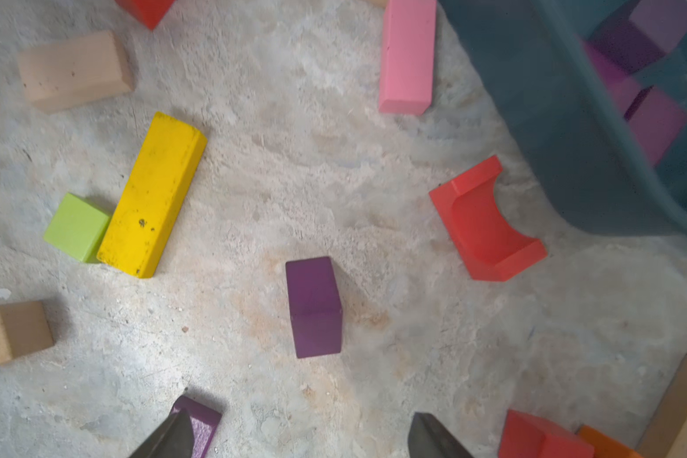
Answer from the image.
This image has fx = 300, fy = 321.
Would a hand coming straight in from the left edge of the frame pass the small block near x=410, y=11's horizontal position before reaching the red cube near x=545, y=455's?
yes
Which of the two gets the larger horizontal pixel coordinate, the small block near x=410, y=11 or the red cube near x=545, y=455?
the red cube
